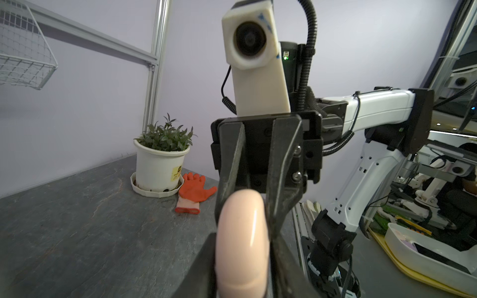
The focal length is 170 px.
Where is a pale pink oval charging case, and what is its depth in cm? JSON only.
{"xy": [242, 243], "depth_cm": 6.1}
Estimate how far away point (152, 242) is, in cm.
37.8
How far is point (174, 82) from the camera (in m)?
0.753
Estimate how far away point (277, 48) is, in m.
0.115
